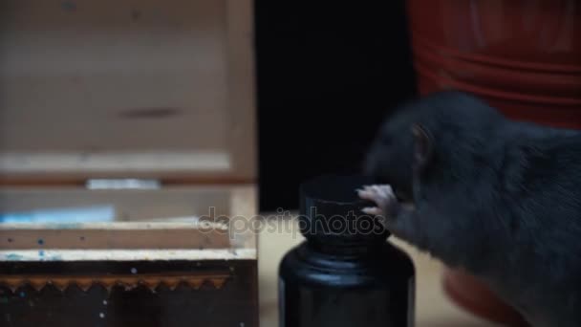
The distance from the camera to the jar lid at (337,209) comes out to 50.0cm.
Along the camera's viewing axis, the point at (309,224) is 51.0cm out.
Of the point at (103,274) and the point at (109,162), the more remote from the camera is the point at (109,162).
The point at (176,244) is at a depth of 50.8cm.
